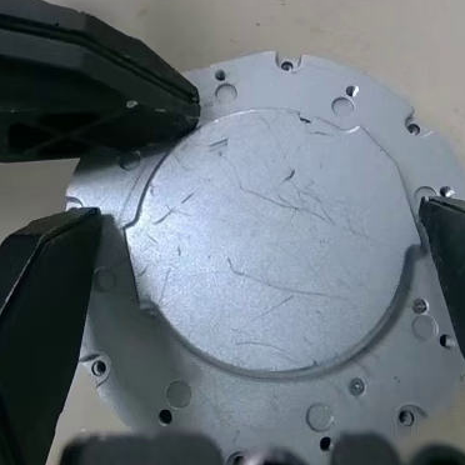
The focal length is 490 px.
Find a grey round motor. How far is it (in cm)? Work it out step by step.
Location: (266, 313)
Endpoints: (100, 255), (430, 260)
Size in the image = √((430 − 100)² + (260 − 255)²) = 330 px
True size ≈ 6.5 cm
Distance from the camera = focal length × true size ÷ size in the image = 490 × 6.5 ÷ 330 = 9.7 cm
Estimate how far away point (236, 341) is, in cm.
9.2
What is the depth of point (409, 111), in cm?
10.5
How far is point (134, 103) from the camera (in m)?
0.095
